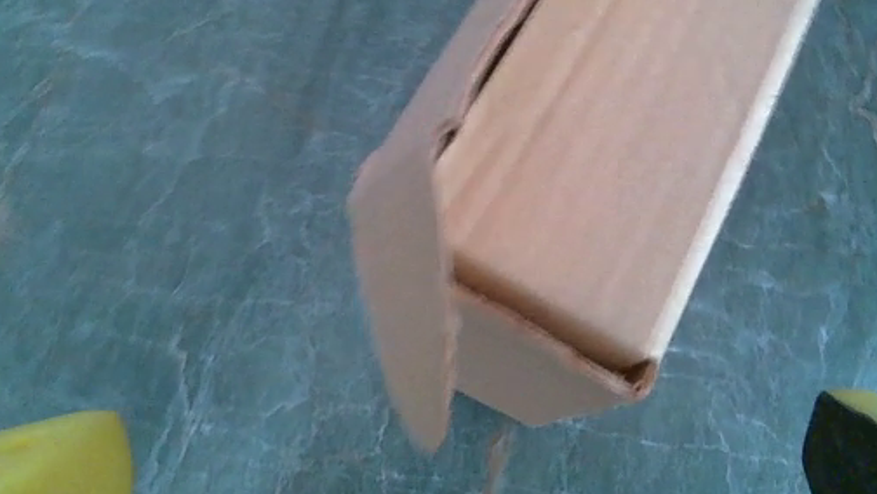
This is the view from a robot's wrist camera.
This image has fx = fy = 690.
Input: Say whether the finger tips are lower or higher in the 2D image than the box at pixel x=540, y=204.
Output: Lower
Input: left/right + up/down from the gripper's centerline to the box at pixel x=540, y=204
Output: Right 1.0 cm and up 2.8 cm
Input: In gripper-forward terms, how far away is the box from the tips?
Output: Approximately 1.3 cm
